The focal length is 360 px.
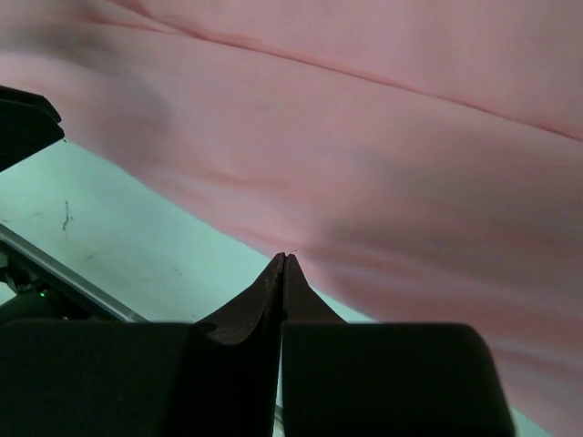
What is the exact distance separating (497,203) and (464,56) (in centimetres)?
5.0

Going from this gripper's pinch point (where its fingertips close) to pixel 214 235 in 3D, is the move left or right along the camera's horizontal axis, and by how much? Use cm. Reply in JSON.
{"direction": "left", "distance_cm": 4.5}

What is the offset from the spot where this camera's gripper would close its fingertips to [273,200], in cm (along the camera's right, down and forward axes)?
(-0.7, -2.6, 2.4)

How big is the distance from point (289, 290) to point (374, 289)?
0.078 metres

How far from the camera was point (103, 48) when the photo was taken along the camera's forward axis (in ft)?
0.595

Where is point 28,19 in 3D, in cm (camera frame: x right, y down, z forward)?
(-15.2, -11.0, 19.9)

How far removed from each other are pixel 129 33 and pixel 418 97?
13.8cm

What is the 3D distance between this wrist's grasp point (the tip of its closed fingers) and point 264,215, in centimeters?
3.9

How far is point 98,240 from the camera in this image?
28.7 centimetres

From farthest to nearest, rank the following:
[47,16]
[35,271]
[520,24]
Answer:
[35,271], [47,16], [520,24]

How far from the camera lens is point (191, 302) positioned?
26.1 centimetres

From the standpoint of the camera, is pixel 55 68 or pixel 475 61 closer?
pixel 475 61

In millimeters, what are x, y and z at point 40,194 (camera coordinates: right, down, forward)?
(-219, -18, 299)

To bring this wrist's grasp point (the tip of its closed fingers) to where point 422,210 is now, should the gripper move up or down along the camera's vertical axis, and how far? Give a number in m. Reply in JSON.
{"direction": "up", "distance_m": 0.021}

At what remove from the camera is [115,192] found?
0.800 feet

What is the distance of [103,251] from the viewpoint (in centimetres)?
29.1

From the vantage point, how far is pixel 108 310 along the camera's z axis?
0.331 metres

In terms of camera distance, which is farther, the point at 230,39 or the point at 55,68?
the point at 55,68

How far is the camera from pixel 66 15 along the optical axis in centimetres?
18.3

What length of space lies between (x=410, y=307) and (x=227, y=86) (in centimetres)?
12.8

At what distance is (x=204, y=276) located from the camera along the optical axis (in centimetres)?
23.8

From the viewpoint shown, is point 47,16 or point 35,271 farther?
point 35,271

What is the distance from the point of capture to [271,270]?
0.405ft

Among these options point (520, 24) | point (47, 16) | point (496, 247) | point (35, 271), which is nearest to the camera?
point (520, 24)

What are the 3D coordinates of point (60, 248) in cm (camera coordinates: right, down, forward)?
(-22.3, 3.0, 33.0)

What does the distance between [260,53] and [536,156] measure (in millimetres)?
106

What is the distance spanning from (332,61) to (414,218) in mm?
68
